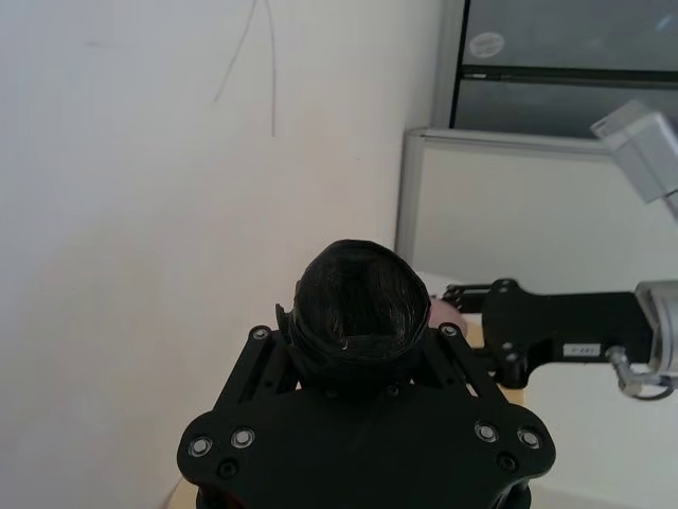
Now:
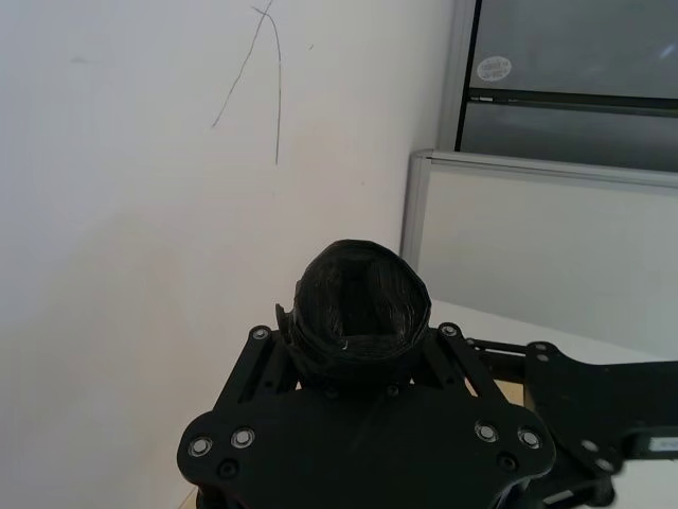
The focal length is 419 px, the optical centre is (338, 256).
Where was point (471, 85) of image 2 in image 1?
[464, 62]
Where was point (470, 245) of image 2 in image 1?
[465, 221]
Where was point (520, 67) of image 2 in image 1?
[515, 43]
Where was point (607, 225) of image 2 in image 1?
[599, 198]
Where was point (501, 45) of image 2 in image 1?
[494, 20]
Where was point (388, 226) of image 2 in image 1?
[383, 205]
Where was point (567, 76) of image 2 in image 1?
[560, 51]
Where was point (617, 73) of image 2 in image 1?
[609, 46]
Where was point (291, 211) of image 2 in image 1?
[289, 187]
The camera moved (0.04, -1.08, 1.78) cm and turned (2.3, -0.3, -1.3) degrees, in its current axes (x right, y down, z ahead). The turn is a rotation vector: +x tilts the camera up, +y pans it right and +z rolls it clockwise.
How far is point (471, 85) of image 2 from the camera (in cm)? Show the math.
In image 1: (464, 62)
Lens distortion: small
Without the rotation = (464, 62) rotated by (-2.3, 0.3, 1.3) degrees = (468, 85)
Disparity in x = 468 - 471 = -3 px, too small to triangulate
Depth ≈ 125.3 cm
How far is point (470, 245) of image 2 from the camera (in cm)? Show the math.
In image 1: (465, 221)
Lens distortion: small
Without the rotation = (465, 221) rotated by (-2.3, 0.3, 1.3) degrees = (468, 241)
Disparity in y = 241 - 245 = -4 px, too small to triangulate
Depth ≈ 100.3 cm
